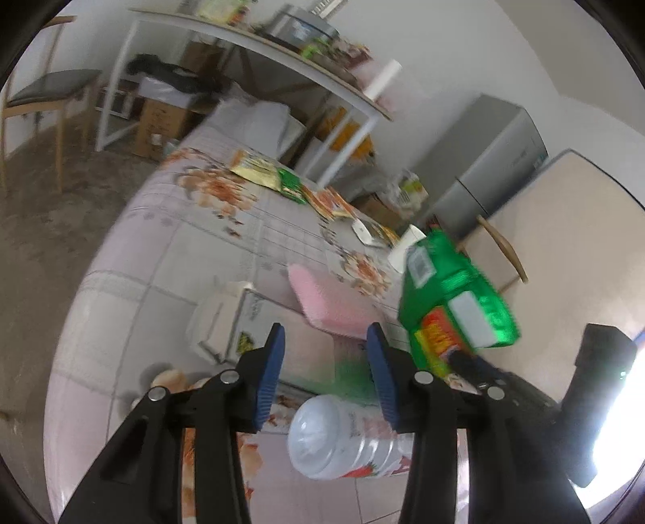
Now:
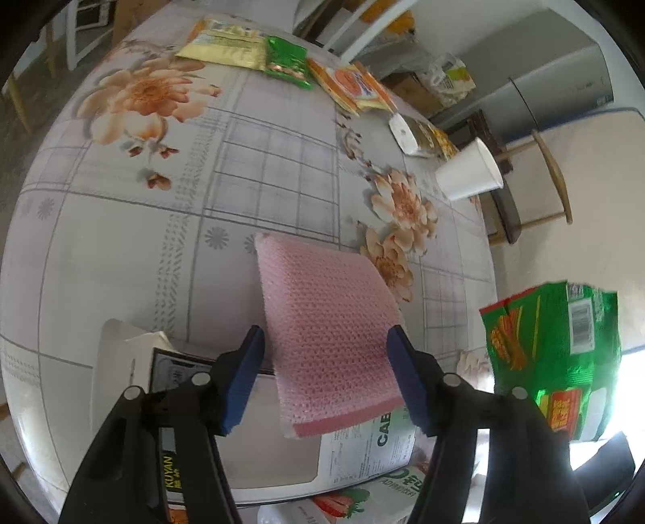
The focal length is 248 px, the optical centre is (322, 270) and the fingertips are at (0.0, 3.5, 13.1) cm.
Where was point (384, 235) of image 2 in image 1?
[354, 284]
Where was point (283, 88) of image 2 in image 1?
[289, 202]
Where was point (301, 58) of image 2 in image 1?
[298, 184]
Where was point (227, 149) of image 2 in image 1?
[265, 229]
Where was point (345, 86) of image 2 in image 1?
[323, 202]
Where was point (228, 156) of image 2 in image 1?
[266, 232]
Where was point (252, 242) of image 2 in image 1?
[285, 271]
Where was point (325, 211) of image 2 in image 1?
[319, 267]
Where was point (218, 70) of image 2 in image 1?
[253, 186]
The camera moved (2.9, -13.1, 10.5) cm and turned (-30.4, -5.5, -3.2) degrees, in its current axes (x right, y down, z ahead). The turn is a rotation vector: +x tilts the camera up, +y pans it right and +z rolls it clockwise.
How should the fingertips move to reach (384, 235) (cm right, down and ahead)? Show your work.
In image 1: (354, 284)
Lens distortion: small
Without the rotation = (354, 284) rotated by (30.4, 5.5, 3.2) degrees = (388, 145)
Parallax in y = 145 − 235 = -90 px
Pixels from centre = 145 − 270 = -125 px
Depth = (focal length × move down − pixels from centre × move ahead) ÷ parallax = (248 × (-13.1) − (-125) × 10.5) ÷ (-90) = (-3248.8 − (-1312.5)) ÷ (-90) = -1936.3 ÷ (-90) = 21.5 cm
Right of the camera ≈ 5.6 cm
Down from the camera ≈ -3.1 cm
Offset = (right, down, depth) − fingertips = (5.6, -3.1, 21.5) − (0.0, 3.5, 13.1) = (5.6, -6.6, 8.4) cm
Between the fingers? no
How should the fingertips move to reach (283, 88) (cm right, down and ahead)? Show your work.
In image 1: (289, 202)
Lens distortion: too large to triangulate
Depth by eye ≈ 19.2 cm
Right of the camera ≈ -3.9 cm
Down from the camera ≈ -17.9 cm
Offset = (right, down, depth) − fingertips = (-3.9, -17.9, 19.2) − (0.0, 3.5, 13.1) = (-3.9, -21.4, 6.1) cm
Between the fingers? no
